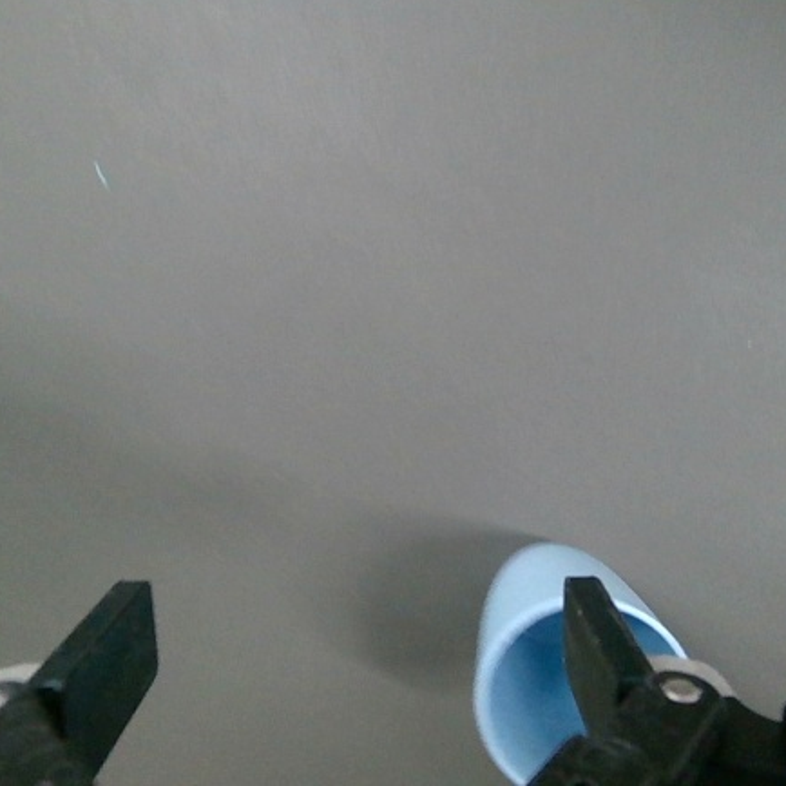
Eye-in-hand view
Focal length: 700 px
Operator: Give the up/down error between the gripper's forward axis and the cup located at (518, 736), measured in the wrist camera view. Give it in cm.
Robot: 8.9 centimeters down
Operator: side-to-side offset of the cup located at (518, 736) from fingertips
Give it in cm.
Robot: 5.3 centimeters right
Operator: Depth estimate for the cup located at (518, 736), please. Give it in cm.
Robot: about 26.4 centimeters
